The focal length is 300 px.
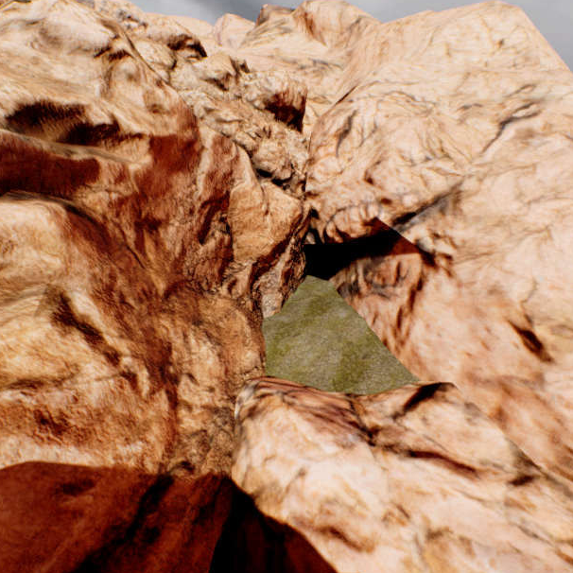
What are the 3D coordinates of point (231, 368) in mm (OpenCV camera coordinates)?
(-1784, 2649, 9754)

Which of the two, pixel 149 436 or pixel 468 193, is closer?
pixel 149 436

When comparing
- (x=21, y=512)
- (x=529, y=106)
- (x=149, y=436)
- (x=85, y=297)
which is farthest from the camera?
(x=529, y=106)

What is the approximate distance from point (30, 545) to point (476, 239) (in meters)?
11.6

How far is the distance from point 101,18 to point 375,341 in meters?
12.6

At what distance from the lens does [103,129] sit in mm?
6331

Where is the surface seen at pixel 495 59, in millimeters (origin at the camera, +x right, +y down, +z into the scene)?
(10126, -10977, 14647)

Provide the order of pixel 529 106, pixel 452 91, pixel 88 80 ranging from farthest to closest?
pixel 452 91, pixel 529 106, pixel 88 80

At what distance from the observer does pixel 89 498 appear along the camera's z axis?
169 inches

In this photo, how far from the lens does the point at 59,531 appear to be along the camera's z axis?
12.6 feet

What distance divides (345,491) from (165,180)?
28.8 feet

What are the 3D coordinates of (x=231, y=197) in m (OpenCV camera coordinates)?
(-1.93, -3.11, 10.64)

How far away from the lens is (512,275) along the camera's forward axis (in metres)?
8.56

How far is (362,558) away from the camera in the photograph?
19.5 ft

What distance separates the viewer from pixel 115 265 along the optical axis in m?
5.95

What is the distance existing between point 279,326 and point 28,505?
422 inches

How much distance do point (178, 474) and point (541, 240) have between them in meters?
11.0

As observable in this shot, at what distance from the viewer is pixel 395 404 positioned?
30.6 feet

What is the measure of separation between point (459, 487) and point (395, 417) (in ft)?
7.22

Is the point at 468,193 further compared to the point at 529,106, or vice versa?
the point at 529,106

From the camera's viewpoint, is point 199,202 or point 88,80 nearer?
point 88,80

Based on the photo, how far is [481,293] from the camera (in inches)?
358

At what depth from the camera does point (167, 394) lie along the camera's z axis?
6619 millimetres
